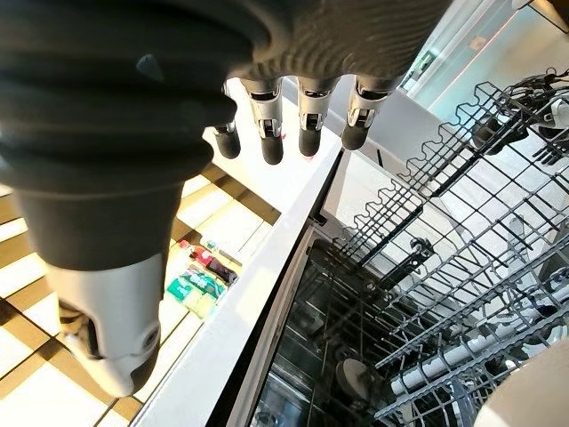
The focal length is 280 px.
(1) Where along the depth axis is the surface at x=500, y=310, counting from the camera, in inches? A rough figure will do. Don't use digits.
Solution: thirteen inches
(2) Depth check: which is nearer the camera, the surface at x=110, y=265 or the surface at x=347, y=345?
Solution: the surface at x=110, y=265
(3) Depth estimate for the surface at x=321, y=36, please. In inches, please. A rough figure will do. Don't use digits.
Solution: three inches
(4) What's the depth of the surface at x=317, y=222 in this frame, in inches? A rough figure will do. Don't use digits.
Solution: twenty-five inches
